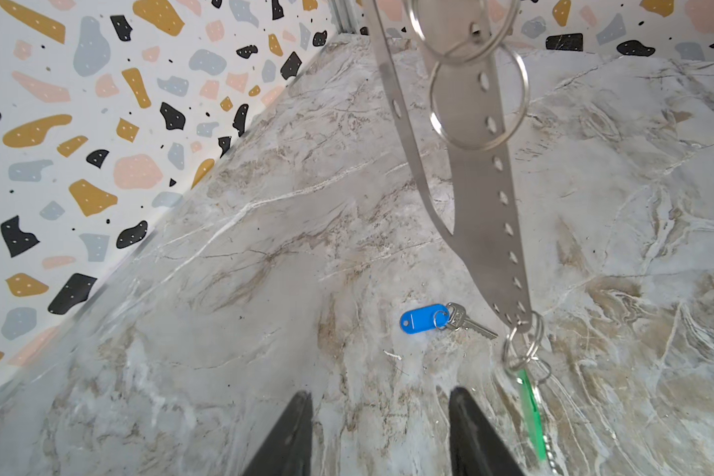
If the goal is to get the green tag located at column 528, row 398 nearer the photo's vertical midline, should I tap its right or left side?
Answer:
right
To blur out the green tag located at column 528, row 398 for privacy, which half of the image can stay sharp, left or right?
Answer:
left
If someone slid the blue-tagged key located at column 429, row 318 farther out on the gripper's same side, would it move right or left as seen by the camera?
Answer:
right
